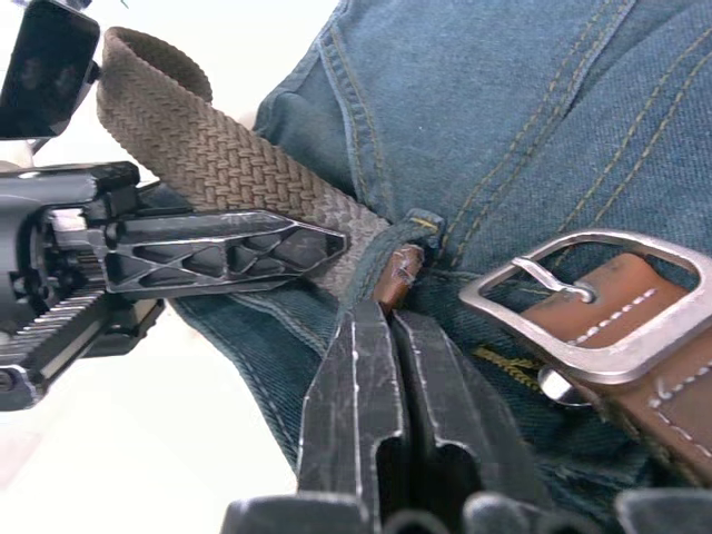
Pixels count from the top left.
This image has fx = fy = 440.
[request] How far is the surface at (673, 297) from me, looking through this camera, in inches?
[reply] 3.2
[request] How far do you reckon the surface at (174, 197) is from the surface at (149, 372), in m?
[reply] 0.105
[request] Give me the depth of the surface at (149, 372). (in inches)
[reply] 8.5
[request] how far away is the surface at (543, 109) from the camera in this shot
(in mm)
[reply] 136
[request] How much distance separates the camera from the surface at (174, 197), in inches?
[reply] 6.0
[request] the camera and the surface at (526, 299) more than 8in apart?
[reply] no
